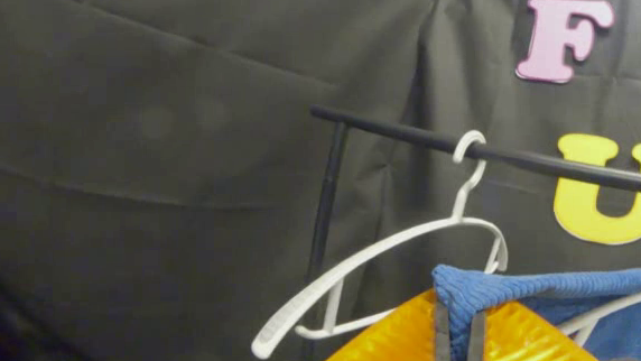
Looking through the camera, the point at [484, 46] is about 94.9 centimetres away.
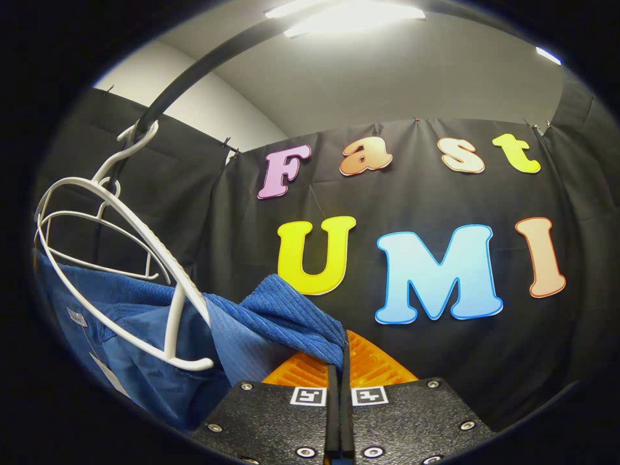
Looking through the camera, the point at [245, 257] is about 87.4 centimetres away.
